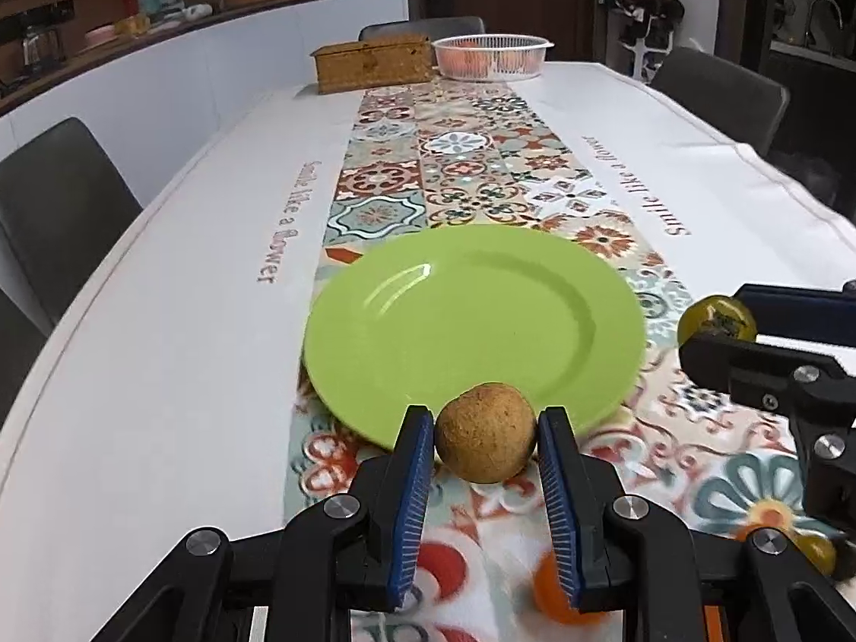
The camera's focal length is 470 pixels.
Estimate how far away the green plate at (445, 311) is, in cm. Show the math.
True span ≈ 21.9 cm
Edges: (304, 347), (643, 318)
Span in pixels = √((643 - 304)² + (347 - 318)²) = 340 px
Distance = focal length × true span / span in pixels = 470 × 21.9 / 340 = 30.3 cm
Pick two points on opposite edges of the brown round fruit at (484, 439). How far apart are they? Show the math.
True span ≈ 2.7 cm
Edges: (483, 482), (487, 383)
Span in pixels = √((487 - 483)² + (482 - 383)²) = 99 px
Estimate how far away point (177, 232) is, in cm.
45.8
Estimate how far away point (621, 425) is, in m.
0.25
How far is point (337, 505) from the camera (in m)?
0.07
